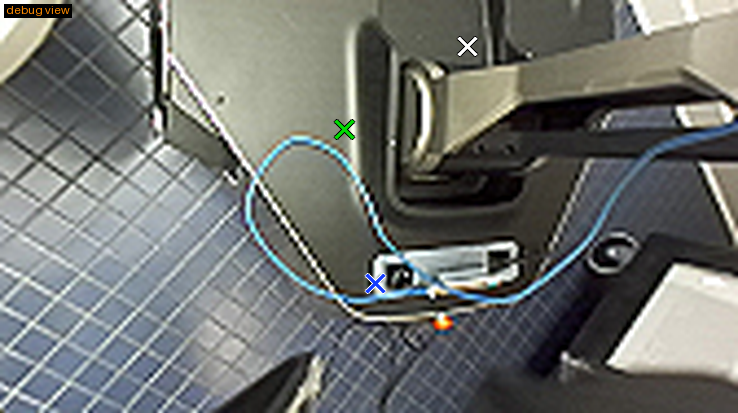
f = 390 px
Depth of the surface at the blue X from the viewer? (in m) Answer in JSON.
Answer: {"result_m": 0.457}
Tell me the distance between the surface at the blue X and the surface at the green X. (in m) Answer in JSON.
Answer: {"result_m": 0.179}
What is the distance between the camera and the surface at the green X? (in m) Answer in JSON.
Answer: {"result_m": 0.438}
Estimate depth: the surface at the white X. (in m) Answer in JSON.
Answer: {"result_m": 0.530}
